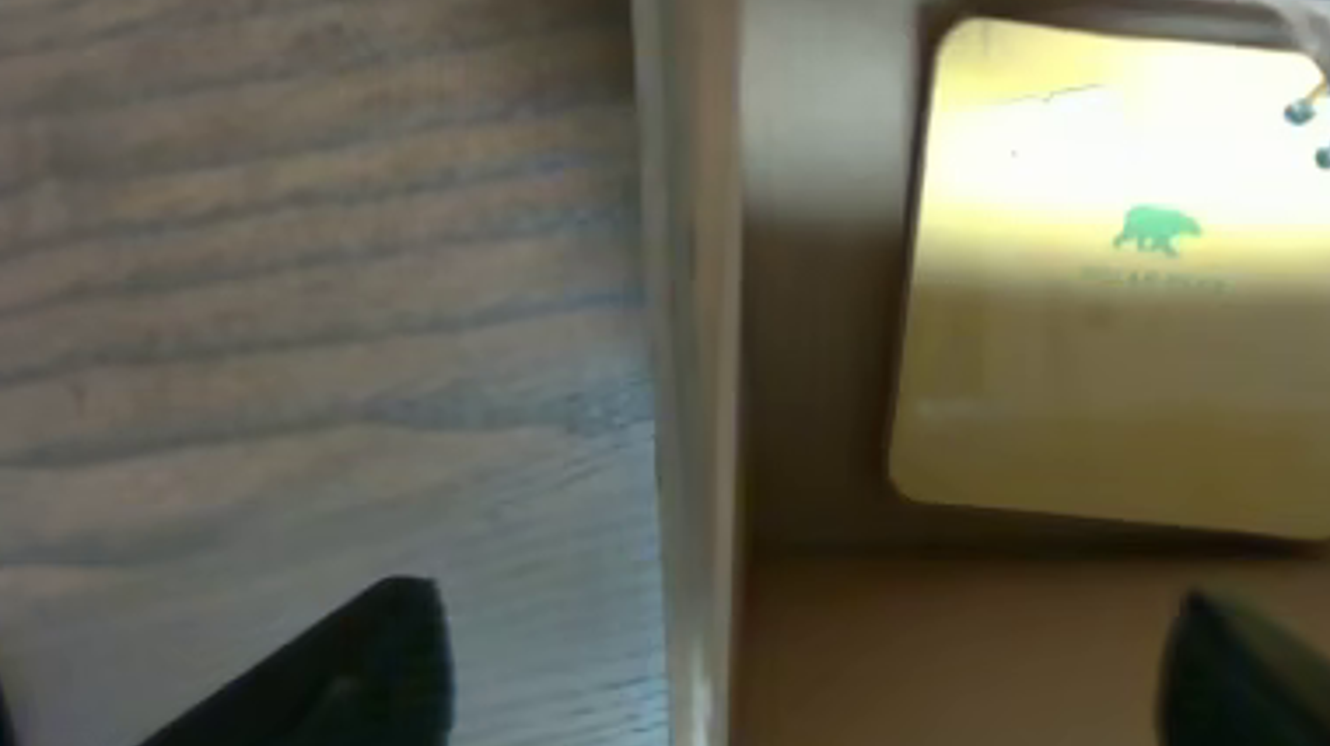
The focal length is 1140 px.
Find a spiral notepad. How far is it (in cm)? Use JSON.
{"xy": [1163, 197], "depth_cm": 18.9}
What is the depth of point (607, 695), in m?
0.208
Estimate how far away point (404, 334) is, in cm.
19.8
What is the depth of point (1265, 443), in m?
0.198
